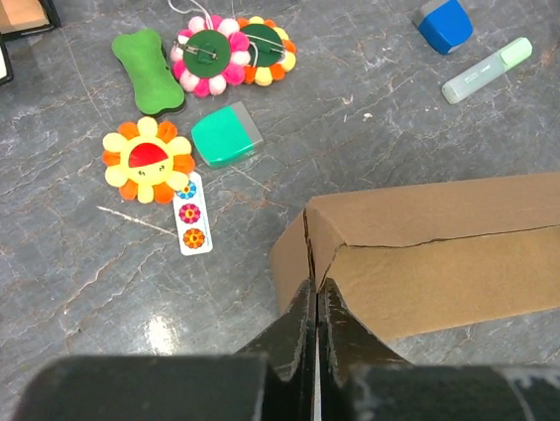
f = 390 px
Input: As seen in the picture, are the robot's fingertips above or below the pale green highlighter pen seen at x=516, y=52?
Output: below
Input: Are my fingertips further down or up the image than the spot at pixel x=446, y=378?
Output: up
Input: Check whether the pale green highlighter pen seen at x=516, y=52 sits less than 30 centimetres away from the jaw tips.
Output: no
